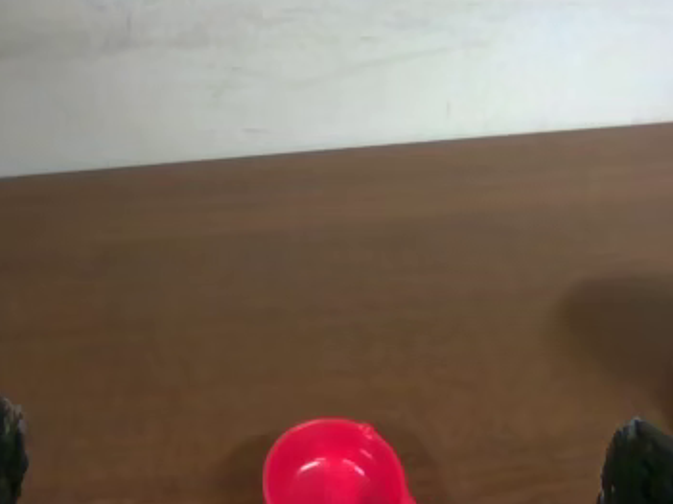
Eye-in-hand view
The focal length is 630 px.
Query: What is the true 3D distance from pixel (167,386) to pixel (116,56)? Give it in cm. Answer in JSON.
Result: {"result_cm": 35.5}
Query: From the camera, how far is pixel (438,43)? Give it in cm. Answer in JSON.
Result: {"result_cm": 57.7}
Query: Estimate the camera's range to pixel (551,138). Give it in cm. Answer in JSON.
Result: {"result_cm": 61.1}
Query: Say the depth of pixel (167,386). Give it in cm. Answer in JSON.
Result: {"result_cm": 35.3}
Query: Going by depth from the camera, is pixel (532,92) the nearer one relative to pixel (522,296)? Answer in JSON.
Result: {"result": false}
Query: What's the depth to pixel (116,56)? Give it in cm. Answer in JSON.
Result: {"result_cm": 57.0}
Query: Judge whether pixel (344,29) lies more than 100 cm away from the camera. Answer in JSON.
Result: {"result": false}
